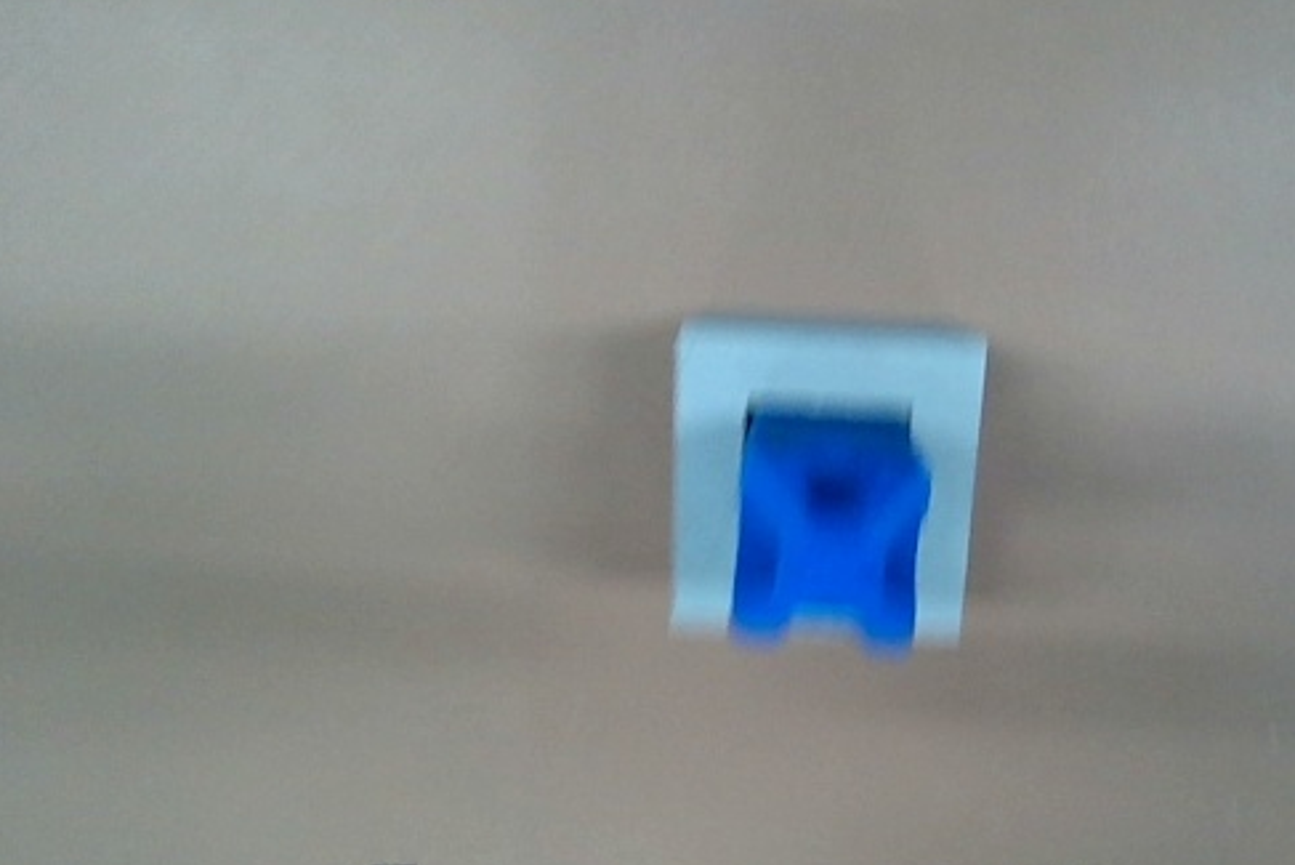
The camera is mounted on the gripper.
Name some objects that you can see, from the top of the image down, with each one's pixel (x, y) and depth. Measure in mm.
- light blue square block: [727, 365]; 305 mm
- blue plastic block: [833, 509]; 294 mm

